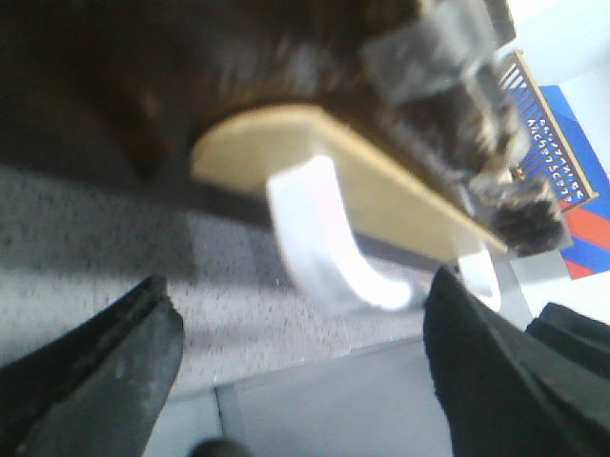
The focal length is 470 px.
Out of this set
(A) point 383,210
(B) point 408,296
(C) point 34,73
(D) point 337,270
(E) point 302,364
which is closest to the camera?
(C) point 34,73

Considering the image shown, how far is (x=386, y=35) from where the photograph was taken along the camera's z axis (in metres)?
0.07

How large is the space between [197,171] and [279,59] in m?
0.03

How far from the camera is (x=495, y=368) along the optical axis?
8.3 cm

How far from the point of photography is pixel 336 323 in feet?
1.24

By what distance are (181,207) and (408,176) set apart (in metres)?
0.05

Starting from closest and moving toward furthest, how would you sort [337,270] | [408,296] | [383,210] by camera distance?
[337,270] < [408,296] < [383,210]

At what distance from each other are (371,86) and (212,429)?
0.802 feet

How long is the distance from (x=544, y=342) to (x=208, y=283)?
307mm

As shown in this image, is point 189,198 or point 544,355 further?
point 189,198

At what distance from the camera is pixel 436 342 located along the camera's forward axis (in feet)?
0.35

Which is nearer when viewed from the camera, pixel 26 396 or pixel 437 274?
pixel 26 396

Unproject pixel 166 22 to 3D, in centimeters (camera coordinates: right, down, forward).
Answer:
(-1.7, -2.2, 5.6)

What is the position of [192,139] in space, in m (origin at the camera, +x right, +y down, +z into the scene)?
(-0.020, -0.012, 0.082)

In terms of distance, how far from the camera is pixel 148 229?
254 mm

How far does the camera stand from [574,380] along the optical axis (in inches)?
2.86

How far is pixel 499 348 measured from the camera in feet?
0.27

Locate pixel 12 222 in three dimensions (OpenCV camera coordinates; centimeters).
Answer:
(-12.2, 0.6, 19.6)

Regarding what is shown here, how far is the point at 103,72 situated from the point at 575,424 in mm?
80

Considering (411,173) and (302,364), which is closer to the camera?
(411,173)

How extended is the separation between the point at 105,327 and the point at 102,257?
0.15 m

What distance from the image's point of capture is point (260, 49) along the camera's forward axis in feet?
0.21

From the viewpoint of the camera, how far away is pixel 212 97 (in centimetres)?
7.2
